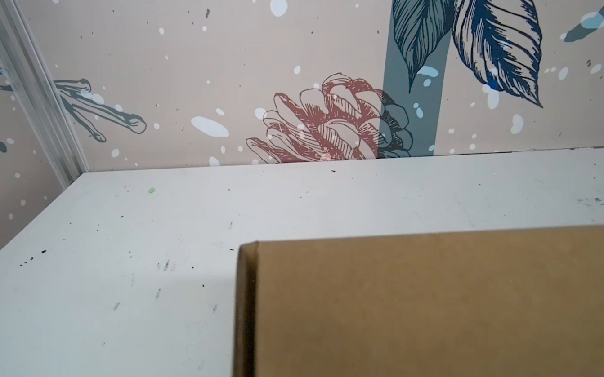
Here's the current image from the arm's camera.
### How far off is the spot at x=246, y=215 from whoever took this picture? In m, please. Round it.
approximately 0.39 m

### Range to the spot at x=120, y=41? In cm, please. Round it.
approximately 44 cm

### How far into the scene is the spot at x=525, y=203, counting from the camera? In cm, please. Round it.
approximately 40 cm

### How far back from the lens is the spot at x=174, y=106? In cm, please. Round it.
approximately 49 cm

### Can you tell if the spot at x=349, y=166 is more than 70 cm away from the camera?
no

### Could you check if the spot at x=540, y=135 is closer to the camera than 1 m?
yes

